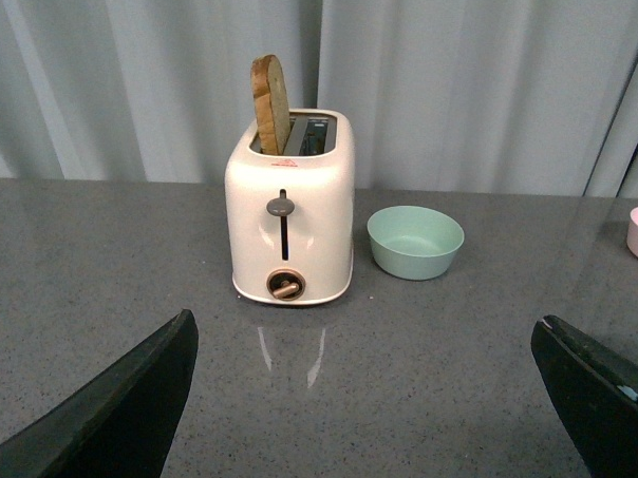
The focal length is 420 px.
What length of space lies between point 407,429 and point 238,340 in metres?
0.18

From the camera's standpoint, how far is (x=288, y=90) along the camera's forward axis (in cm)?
62.6

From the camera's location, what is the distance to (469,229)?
0.63 m

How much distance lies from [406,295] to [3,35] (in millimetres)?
691

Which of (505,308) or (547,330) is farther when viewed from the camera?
(505,308)

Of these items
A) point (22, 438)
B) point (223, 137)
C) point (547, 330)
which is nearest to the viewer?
point (22, 438)

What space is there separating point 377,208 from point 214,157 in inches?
11.62

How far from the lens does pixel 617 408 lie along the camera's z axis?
7.4cm

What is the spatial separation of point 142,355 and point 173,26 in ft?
2.12

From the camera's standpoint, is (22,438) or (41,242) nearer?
(22,438)

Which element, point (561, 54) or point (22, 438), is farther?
point (561, 54)

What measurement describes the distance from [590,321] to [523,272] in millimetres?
99

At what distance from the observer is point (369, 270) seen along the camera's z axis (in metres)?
0.53

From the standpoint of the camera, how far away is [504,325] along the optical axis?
17.55 inches

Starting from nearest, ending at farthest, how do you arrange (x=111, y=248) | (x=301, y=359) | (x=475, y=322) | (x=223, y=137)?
(x=301, y=359) < (x=475, y=322) < (x=111, y=248) < (x=223, y=137)

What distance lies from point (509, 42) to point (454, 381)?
0.49 m

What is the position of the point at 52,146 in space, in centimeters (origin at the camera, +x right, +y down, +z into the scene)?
(-45.8, -16.0, 72.3)

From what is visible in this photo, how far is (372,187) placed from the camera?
756 mm

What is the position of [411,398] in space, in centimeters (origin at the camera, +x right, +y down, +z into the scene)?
(8.1, 13.9, 36.6)

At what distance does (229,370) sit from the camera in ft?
1.28

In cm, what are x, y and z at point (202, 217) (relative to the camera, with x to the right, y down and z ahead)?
(-17.7, -3.2, 64.2)

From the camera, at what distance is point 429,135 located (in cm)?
68.1

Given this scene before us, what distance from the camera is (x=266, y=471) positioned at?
31.0 centimetres
